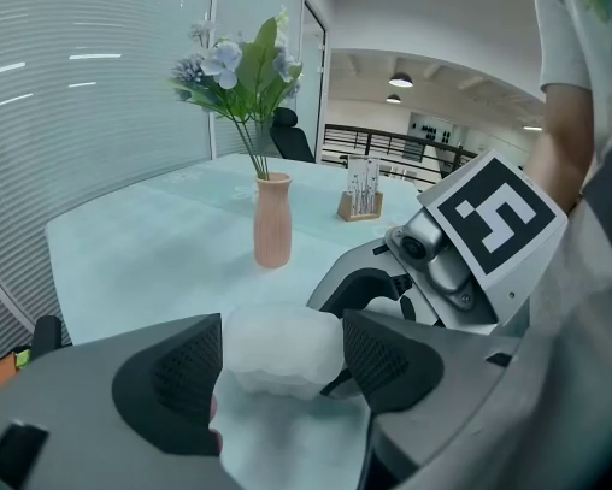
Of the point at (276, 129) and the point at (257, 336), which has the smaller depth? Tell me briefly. The point at (257, 336) is closest.
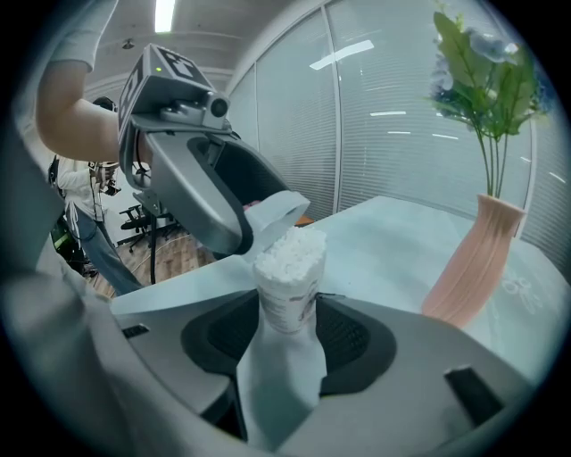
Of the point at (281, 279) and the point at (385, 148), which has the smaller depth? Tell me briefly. The point at (281, 279) is closest.
